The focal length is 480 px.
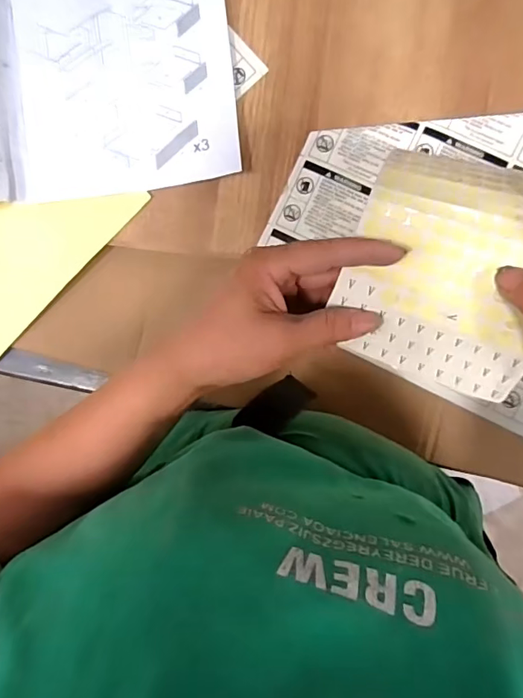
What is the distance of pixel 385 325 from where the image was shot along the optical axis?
0.297m

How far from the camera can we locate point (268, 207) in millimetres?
449

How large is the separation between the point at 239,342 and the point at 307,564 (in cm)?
11.6

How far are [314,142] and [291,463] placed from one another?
0.298 meters

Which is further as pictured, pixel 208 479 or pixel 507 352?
pixel 507 352

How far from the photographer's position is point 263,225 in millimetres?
452

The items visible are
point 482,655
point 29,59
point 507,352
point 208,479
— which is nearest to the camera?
point 482,655

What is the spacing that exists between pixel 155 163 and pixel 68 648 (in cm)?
39.2

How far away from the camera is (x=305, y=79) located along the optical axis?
1.431ft

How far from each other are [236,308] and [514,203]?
0.581 feet

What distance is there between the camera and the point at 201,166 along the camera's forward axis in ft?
1.446

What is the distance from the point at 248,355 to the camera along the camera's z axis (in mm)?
274

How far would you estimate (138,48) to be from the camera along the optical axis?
435 mm

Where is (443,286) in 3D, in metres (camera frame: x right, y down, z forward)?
(0.105, -0.038, 0.283)

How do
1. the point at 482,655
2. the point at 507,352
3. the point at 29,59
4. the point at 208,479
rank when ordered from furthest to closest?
the point at 29,59, the point at 507,352, the point at 208,479, the point at 482,655

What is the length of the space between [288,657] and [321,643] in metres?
0.015

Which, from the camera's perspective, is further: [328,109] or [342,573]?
[328,109]

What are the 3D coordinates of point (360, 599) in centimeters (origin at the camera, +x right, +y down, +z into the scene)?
(4.1, 10.2, 21.1)

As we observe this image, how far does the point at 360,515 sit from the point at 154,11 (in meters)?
0.465

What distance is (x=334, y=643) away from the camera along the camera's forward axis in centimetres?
19.4

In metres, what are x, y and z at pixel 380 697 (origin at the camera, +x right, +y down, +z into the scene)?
(0.042, 0.123, 0.185)

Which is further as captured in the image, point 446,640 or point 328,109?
point 328,109

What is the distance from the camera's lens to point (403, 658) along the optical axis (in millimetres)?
197
